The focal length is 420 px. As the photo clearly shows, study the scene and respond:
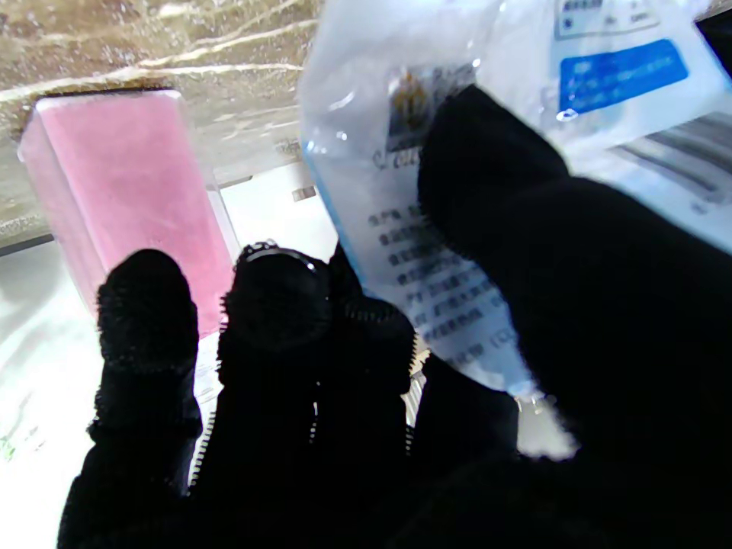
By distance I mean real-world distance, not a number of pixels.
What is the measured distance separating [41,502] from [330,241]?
565mm

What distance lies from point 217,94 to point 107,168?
0.223 ft

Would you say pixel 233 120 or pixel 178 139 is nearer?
pixel 178 139

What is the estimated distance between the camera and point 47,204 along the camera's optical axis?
16.7cm

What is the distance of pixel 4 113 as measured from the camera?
139 mm

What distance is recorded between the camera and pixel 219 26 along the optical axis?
0.433ft

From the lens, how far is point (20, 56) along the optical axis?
0.110 metres

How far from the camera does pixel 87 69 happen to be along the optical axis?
130 mm

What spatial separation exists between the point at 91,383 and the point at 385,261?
2.027 ft

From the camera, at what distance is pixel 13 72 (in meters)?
0.116

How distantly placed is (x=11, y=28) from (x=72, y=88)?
0.146 feet

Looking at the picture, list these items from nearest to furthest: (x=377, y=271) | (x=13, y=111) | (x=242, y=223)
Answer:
1. (x=377, y=271)
2. (x=13, y=111)
3. (x=242, y=223)

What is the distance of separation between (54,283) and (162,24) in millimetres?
549

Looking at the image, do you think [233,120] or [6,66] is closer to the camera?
[6,66]

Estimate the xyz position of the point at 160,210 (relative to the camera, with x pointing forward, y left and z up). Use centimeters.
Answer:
(16.1, 8.2, 2.6)

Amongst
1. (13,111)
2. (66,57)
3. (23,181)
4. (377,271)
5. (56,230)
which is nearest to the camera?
(377,271)

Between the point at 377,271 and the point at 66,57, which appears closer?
the point at 377,271

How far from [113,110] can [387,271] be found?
0.130 m

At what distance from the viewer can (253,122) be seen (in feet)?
0.896

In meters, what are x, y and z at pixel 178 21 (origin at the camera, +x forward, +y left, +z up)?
(0.121, 0.056, 0.076)

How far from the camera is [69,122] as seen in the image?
0.467 ft

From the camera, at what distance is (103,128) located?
0.149 meters

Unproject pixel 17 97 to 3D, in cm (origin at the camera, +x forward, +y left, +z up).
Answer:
(13.1, 11.6, 5.9)
